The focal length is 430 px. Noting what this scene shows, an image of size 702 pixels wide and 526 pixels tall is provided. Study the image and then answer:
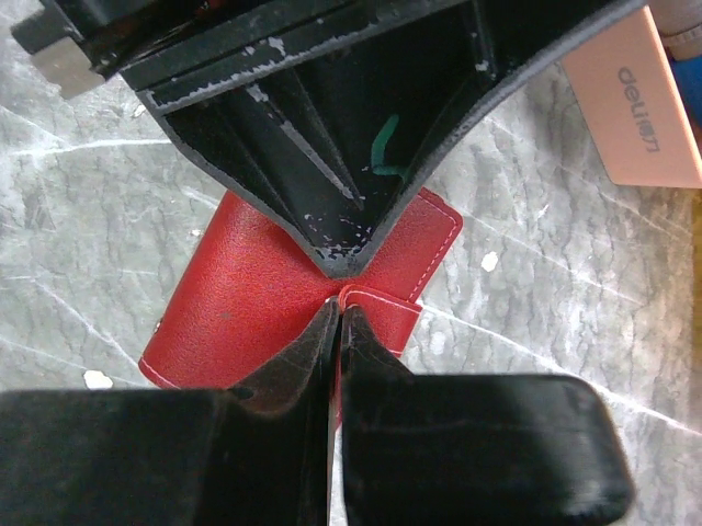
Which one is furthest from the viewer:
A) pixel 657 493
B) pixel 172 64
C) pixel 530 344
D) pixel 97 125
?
pixel 657 493

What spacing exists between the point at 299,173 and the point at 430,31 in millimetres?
46

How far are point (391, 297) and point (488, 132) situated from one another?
0.074 meters

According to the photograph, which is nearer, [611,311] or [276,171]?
[276,171]

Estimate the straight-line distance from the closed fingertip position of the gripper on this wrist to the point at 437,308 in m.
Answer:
0.044

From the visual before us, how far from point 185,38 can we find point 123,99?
9.4 cm

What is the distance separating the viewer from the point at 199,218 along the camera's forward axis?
156 mm

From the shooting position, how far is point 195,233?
0.156m

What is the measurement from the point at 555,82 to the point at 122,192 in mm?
166

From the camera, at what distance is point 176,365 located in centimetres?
14.7

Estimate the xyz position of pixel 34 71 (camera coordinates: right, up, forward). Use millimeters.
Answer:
(-105, 61, 139)

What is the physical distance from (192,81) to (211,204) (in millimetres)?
86

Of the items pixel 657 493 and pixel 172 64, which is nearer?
pixel 172 64

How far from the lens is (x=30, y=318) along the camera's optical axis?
154 millimetres

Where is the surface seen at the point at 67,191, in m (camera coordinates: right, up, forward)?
(-0.101, 0.024, 0.147)

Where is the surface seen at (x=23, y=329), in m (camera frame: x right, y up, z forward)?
(-0.121, -0.025, 0.154)

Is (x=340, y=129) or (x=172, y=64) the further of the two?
(x=340, y=129)

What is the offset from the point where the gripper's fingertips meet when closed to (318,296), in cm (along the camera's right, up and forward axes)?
(-1.1, 0.4, 0.2)

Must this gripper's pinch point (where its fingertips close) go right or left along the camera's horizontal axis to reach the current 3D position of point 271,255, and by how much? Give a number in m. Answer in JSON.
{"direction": "left", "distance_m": 0.027}

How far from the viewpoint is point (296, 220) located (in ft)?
0.397

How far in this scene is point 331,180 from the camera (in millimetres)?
102

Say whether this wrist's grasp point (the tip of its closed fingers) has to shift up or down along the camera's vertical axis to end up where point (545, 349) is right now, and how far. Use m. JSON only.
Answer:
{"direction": "down", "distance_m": 0.022}

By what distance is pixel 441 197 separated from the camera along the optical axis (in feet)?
0.549

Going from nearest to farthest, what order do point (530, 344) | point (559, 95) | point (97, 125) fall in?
point (97, 125)
point (559, 95)
point (530, 344)

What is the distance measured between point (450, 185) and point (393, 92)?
85 mm

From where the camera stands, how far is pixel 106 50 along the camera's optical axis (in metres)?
0.060

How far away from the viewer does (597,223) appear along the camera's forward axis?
0.180 metres
